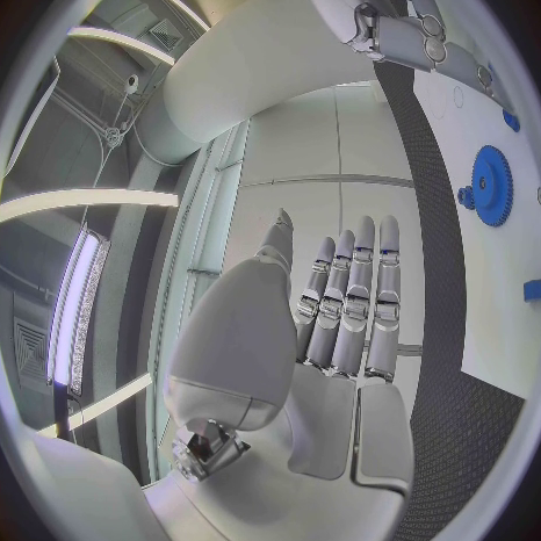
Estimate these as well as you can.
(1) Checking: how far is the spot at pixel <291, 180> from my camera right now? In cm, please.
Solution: 107.5
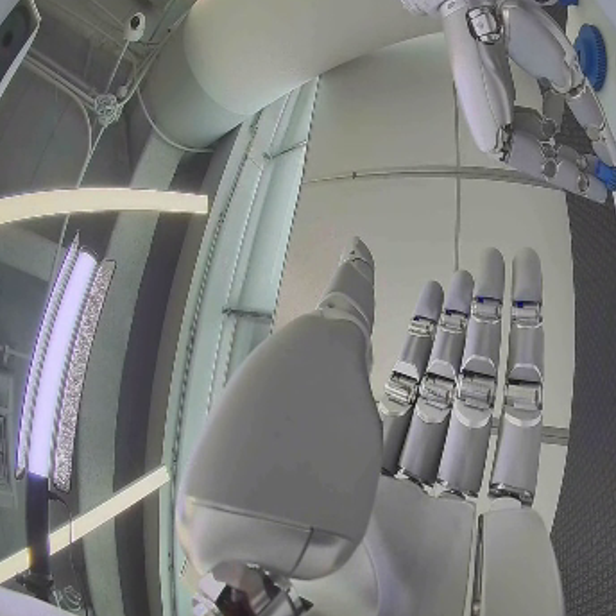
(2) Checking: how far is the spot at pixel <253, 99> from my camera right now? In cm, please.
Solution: 139.1
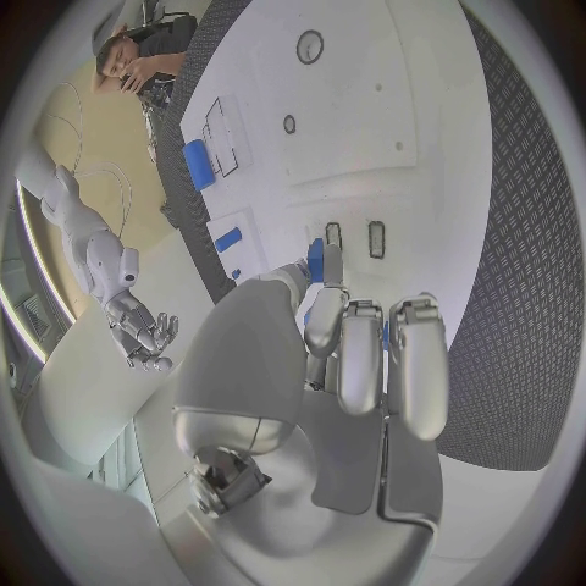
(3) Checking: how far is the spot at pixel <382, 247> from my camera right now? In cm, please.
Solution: 11.0
